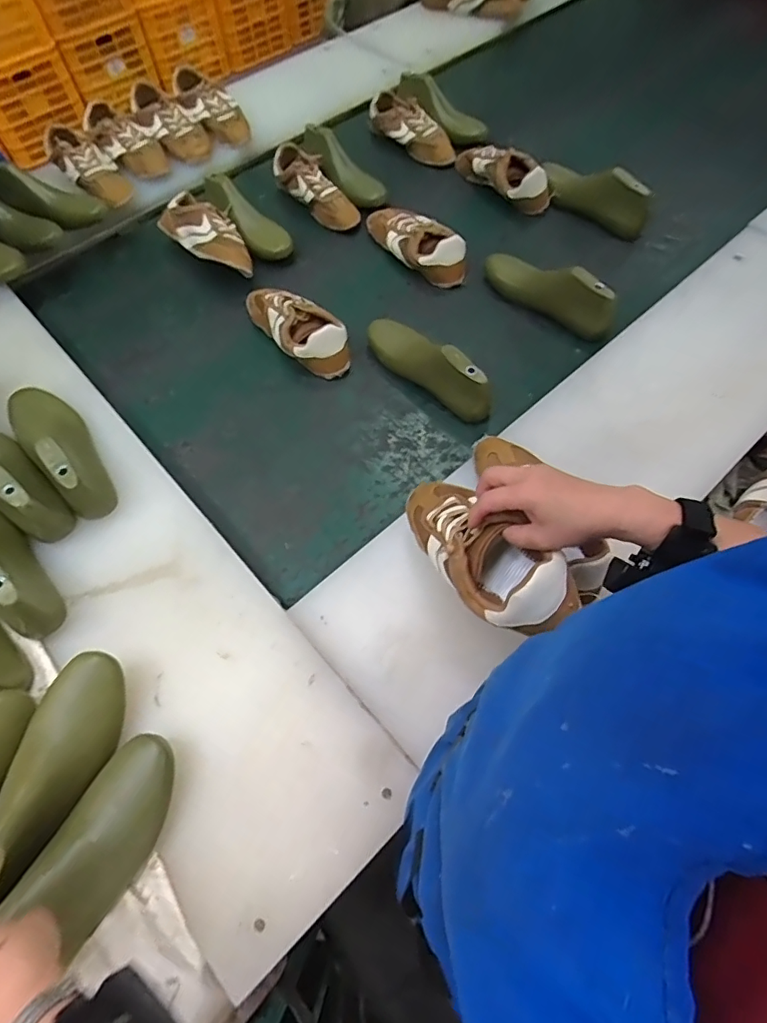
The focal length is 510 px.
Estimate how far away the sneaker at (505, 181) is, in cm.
103.6
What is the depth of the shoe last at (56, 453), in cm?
66.9
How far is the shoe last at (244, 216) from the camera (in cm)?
96.4
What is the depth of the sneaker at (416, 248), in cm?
93.9
